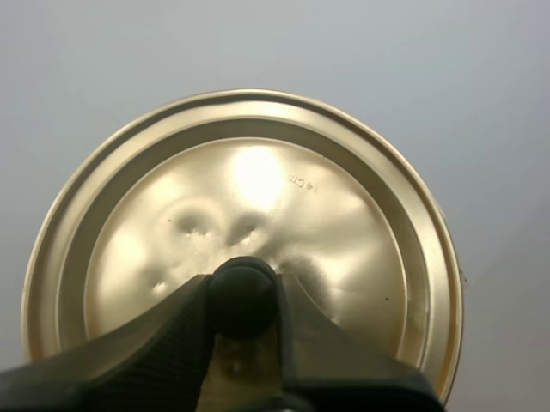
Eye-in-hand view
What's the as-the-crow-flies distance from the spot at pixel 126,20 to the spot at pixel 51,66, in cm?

Estimated: 9.0 cm.

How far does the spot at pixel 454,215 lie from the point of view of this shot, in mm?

411 mm from the camera.

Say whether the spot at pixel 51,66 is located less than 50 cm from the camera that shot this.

Yes.

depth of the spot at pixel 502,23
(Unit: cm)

Somewhere near 39.1 cm.

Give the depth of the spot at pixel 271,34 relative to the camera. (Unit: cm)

Close to 36.3 cm.

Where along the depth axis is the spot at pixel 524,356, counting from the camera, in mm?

Maybe 479 mm.

